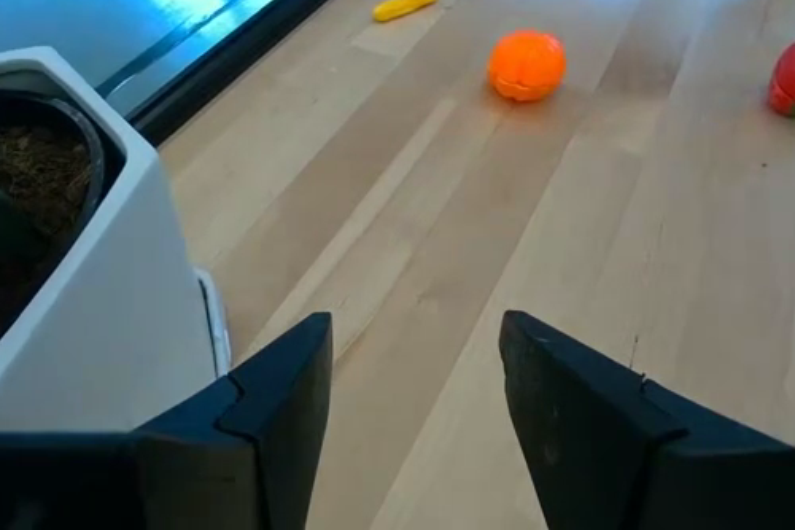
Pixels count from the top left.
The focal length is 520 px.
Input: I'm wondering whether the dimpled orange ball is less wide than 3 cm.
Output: No.
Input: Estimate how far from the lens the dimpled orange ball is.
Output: 35 cm.
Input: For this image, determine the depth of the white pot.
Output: 15 cm.
